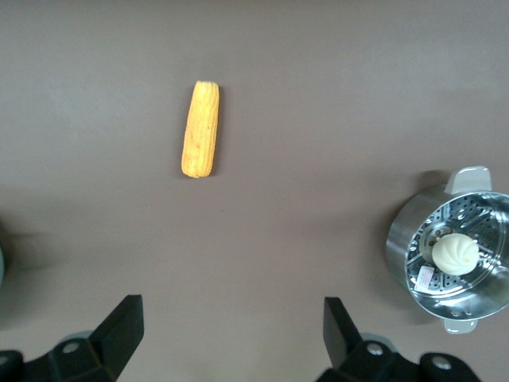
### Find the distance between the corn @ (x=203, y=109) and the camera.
That's 0.485 metres.

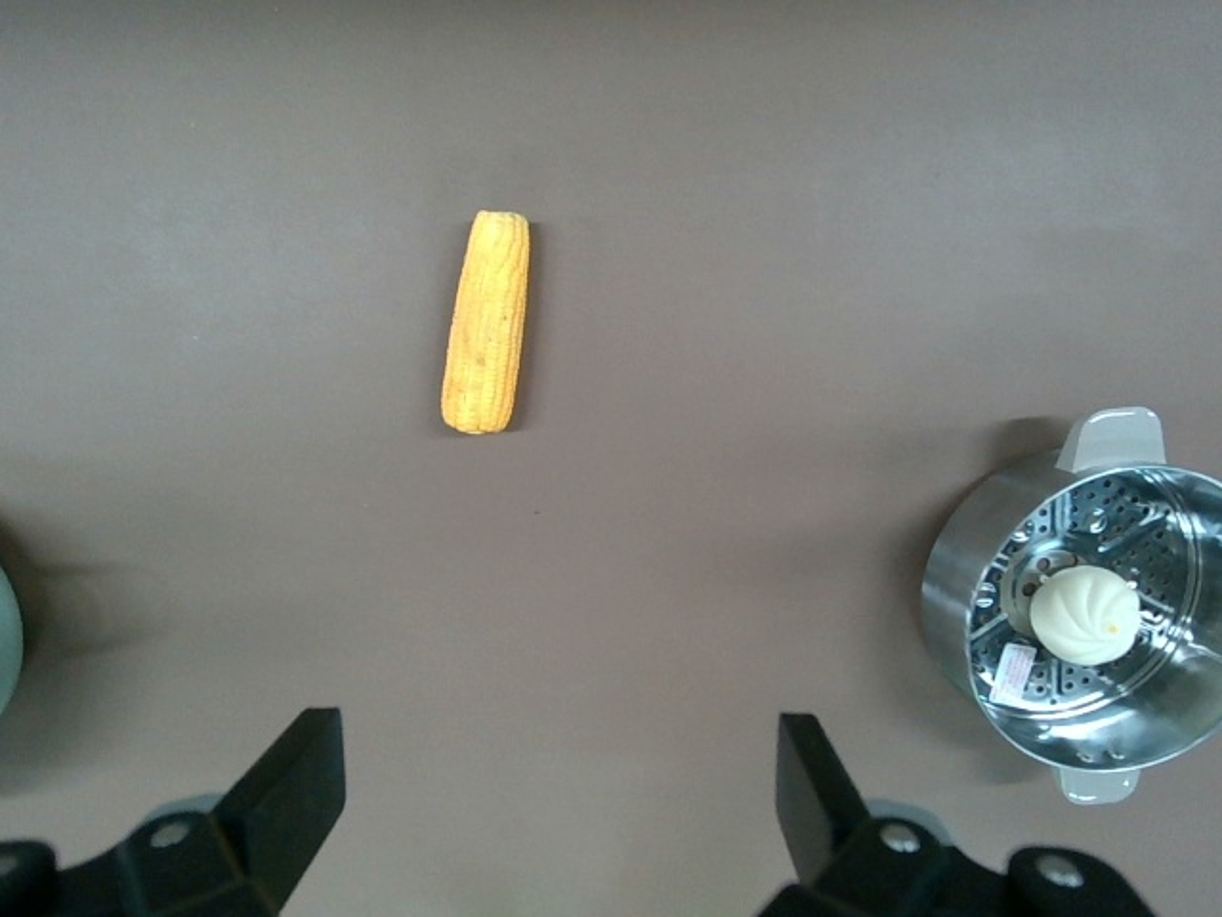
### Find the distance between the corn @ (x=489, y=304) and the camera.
That's 0.506 metres.

